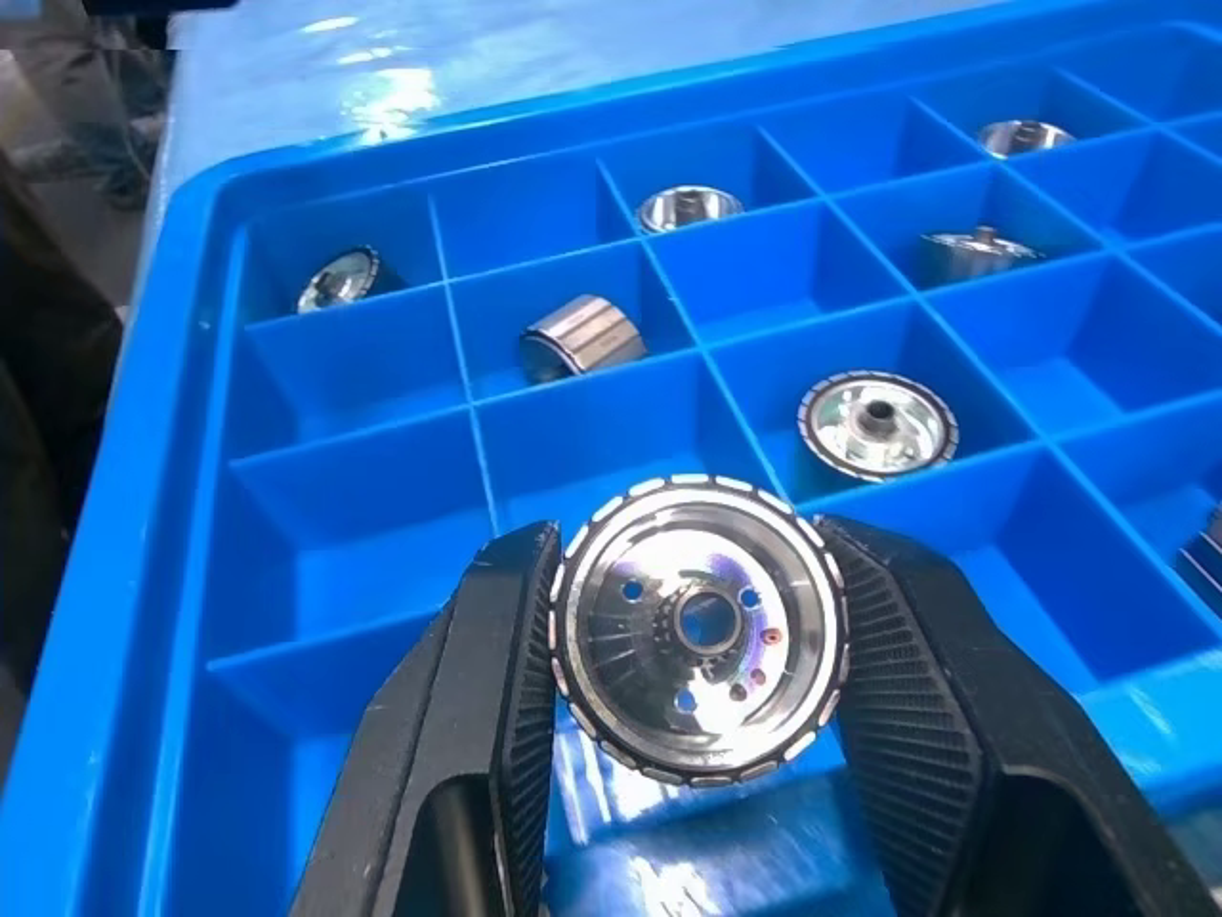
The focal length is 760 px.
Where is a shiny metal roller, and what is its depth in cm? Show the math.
Position in the image: (697, 639)
Edge pixels: (698, 474), (698, 786)
Span in the image = 786 − 474 = 312 px
Real span ≈ 3.7 cm
Depth = focal length × real span ÷ span in the image = 760 × 3.7 ÷ 312 = 9.0 cm
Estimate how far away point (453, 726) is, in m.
0.066
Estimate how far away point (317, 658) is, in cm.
12.6
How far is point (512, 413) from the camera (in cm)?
17.0
